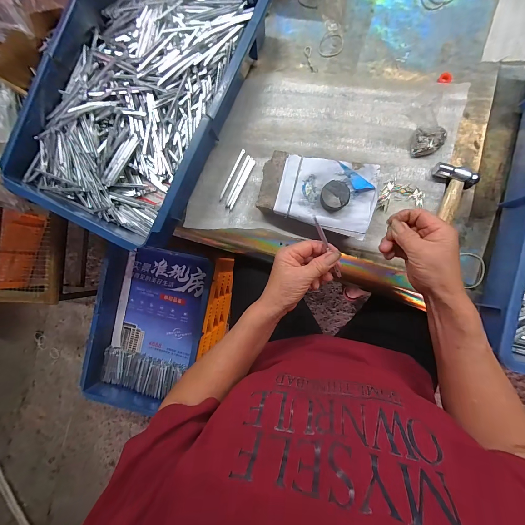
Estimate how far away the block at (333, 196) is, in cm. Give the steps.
Edges: (334, 180), (334, 212)
Real span: about 4.6 cm
Span in pixels = 212 - 180 = 32 px
Focal length: about 260 px
Depth = focal length * real span / span in pixels = 260 * 4.6 / 32 = 37.4 cm
